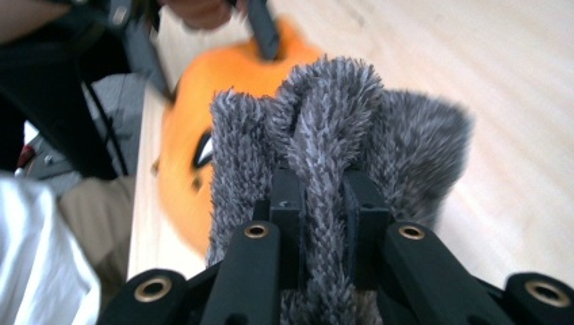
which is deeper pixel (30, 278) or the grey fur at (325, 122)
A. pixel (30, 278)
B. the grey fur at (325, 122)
A.

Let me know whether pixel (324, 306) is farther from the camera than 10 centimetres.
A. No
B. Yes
A.

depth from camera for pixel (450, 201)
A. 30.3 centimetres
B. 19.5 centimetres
B.

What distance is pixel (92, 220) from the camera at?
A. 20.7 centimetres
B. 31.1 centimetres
B.

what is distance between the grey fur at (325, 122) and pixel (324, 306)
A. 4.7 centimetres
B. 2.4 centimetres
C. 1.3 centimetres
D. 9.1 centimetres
A.

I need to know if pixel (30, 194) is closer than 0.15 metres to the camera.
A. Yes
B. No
B.

